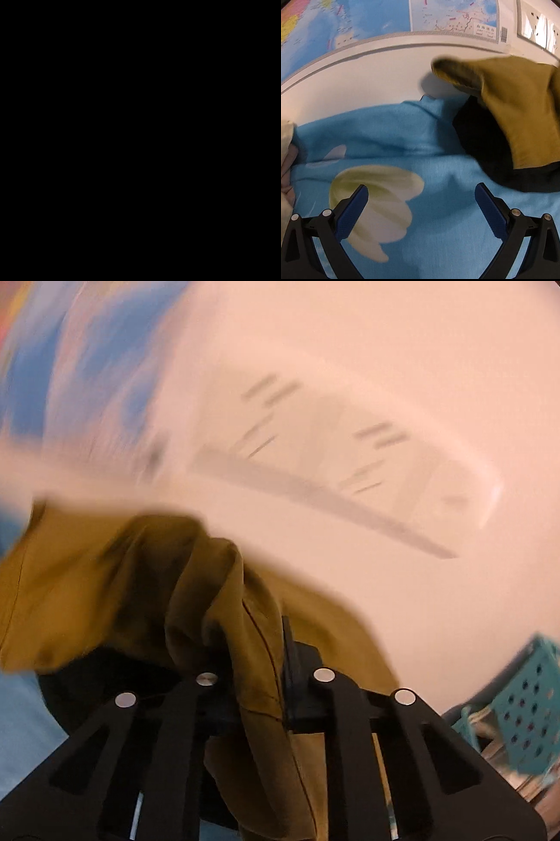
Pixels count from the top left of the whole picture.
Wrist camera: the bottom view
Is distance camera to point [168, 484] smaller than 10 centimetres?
no
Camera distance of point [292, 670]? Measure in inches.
That's 3.3 inches.
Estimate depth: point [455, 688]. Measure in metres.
Estimated at 0.391 metres.
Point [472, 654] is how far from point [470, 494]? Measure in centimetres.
Around 28.5 centimetres.
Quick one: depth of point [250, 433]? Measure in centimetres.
21.8 centimetres.
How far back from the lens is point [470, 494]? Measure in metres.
Estimated at 0.227 metres.
